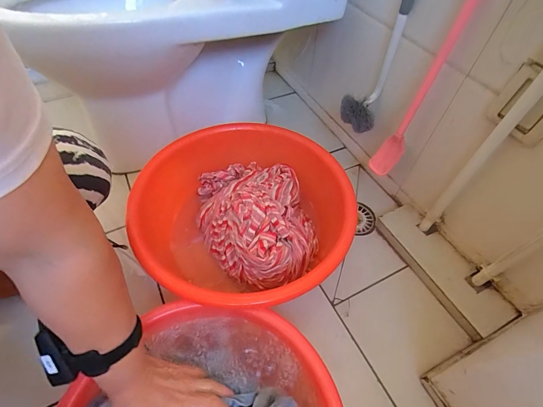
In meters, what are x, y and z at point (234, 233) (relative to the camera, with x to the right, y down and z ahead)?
(-0.072, 0.058, 0.581)

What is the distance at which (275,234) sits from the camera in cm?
56.2

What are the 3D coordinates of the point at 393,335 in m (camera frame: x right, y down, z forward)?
(0.253, 0.275, 0.618)

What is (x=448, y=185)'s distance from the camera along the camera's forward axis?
609 mm

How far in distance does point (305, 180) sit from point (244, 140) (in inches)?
6.97

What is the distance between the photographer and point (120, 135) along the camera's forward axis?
0.706 m

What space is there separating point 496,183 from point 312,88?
684mm

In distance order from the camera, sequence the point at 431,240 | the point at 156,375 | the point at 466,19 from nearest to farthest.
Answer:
the point at 156,375
the point at 466,19
the point at 431,240

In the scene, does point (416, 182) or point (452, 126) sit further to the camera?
point (416, 182)

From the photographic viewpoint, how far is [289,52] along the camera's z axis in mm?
990

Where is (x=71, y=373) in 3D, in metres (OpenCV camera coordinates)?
(-0.231, 0.197, 0.344)

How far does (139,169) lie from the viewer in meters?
0.814

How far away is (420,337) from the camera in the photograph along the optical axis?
0.598 meters

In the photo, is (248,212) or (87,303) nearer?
(87,303)

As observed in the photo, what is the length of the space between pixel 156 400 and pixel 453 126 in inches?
26.26

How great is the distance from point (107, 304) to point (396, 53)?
0.700 metres

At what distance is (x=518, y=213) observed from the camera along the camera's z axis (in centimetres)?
51.2

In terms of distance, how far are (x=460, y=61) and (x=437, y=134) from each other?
14.2cm

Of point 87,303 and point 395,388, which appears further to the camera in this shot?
point 395,388

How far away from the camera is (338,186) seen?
62.5cm

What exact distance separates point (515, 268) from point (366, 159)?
417mm

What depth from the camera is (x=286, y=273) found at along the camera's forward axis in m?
0.574

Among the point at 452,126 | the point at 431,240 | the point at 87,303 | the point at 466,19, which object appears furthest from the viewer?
the point at 431,240
